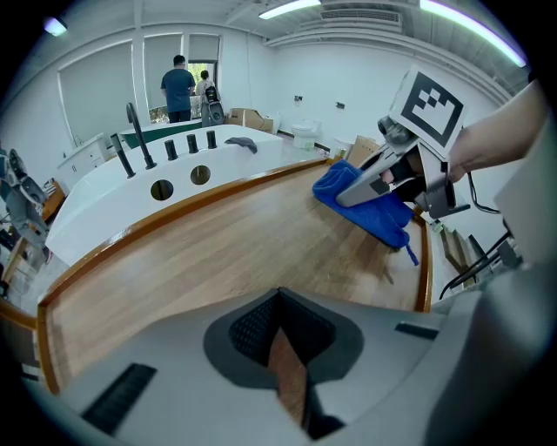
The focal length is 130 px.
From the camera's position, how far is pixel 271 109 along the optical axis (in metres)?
3.036

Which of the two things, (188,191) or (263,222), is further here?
(188,191)

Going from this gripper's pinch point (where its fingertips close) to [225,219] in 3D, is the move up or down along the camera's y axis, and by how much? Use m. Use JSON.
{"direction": "up", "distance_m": 0.060}

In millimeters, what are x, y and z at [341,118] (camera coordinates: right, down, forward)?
(1344, -2230, 2181)

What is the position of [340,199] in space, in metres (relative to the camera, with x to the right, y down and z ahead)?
(0.089, -0.035, 0.175)

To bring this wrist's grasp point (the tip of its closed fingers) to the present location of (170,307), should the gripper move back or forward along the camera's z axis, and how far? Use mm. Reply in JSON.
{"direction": "back", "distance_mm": 27}

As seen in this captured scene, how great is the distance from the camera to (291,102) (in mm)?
2636

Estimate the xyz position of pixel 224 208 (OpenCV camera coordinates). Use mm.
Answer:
(-68, -20, 160)

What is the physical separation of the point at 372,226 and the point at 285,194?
0.136m

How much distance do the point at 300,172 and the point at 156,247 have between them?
262 mm

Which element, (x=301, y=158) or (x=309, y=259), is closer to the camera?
(x=309, y=259)

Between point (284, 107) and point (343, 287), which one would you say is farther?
point (284, 107)

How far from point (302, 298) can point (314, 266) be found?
5.0cm

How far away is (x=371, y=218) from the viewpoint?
0.161m

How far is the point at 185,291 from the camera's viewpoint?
0.311 feet

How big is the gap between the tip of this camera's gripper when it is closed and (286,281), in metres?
0.007

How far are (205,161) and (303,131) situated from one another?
8.279 feet

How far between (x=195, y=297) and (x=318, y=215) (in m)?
0.171

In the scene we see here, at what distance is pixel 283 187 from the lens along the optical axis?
0.684ft

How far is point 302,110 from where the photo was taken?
2.597 meters

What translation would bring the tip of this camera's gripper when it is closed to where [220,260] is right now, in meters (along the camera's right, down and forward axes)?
(-0.063, -0.018, 0.009)

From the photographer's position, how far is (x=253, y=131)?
91.0 cm

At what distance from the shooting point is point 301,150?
250.7 centimetres

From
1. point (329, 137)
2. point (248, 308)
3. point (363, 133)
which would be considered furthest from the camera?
point (329, 137)

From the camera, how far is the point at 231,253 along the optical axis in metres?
0.125

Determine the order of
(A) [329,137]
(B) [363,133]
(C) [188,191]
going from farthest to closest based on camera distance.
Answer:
1. (A) [329,137]
2. (B) [363,133]
3. (C) [188,191]

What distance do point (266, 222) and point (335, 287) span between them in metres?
0.104
